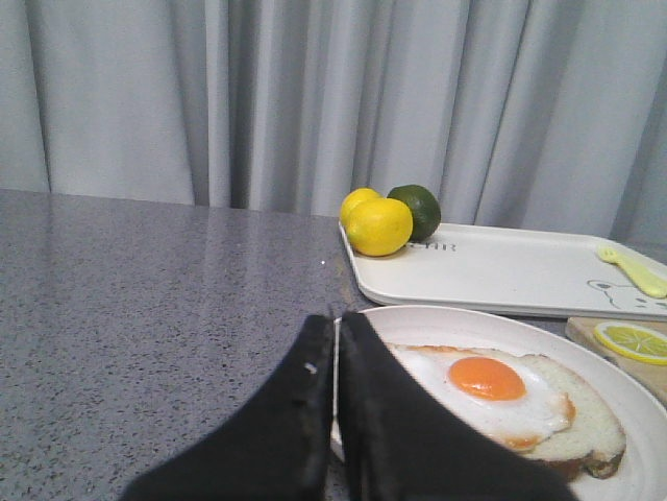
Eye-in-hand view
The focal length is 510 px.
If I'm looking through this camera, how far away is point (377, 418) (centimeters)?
About 7.3 centimetres.
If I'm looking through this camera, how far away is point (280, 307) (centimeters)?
About 41.6 centimetres.
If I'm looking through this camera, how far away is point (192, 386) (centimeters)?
About 30.0 centimetres.
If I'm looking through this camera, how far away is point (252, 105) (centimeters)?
About 70.7 centimetres.
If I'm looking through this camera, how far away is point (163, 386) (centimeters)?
About 29.8 centimetres.
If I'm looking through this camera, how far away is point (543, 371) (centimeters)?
About 31.0 centimetres.
